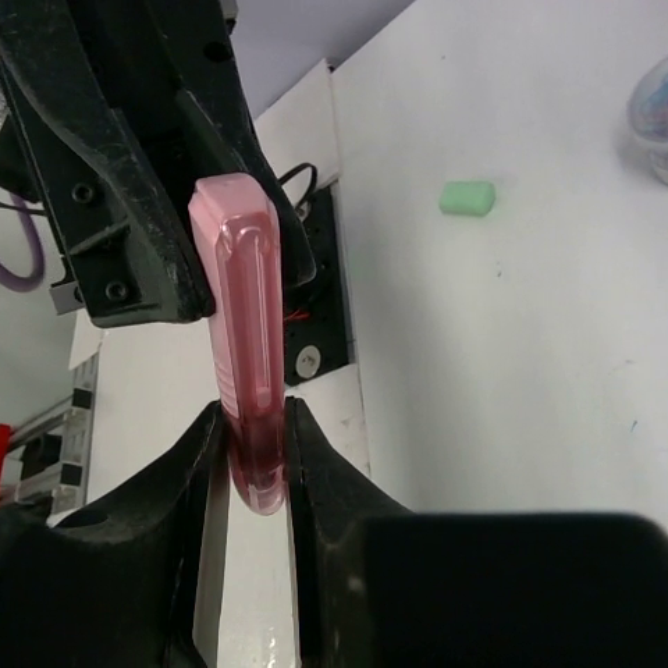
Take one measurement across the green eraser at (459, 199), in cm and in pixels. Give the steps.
True size: about 4.1 cm
Edge pixels: (440, 199), (494, 199)
Size in the image = 494 - 440 = 54 px
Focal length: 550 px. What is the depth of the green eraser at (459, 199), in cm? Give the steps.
Distance from the camera = focal length * true size / size in the image = 550 * 4.1 / 54 = 41.8 cm
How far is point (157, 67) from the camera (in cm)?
14.2
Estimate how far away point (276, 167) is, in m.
0.65
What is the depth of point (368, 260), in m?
0.49
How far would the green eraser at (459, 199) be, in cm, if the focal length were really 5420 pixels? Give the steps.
Distance from the camera = focal length * true size / size in the image = 5420 * 4.1 / 54 = 411.5 cm
